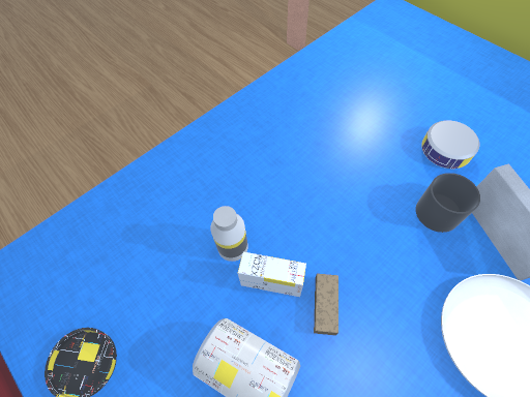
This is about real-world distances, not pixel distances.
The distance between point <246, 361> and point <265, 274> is 10.6 cm.
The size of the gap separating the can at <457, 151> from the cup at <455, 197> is 5.6 cm.
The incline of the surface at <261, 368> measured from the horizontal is 10 degrees.
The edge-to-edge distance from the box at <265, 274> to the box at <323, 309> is 1.8 cm.
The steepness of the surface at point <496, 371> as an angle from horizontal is 0 degrees.
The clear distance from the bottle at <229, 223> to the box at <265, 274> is 1.4 cm.
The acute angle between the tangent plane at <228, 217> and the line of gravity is 89 degrees.
